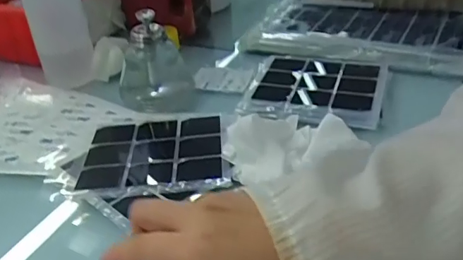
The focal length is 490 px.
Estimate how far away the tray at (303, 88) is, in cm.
56.1
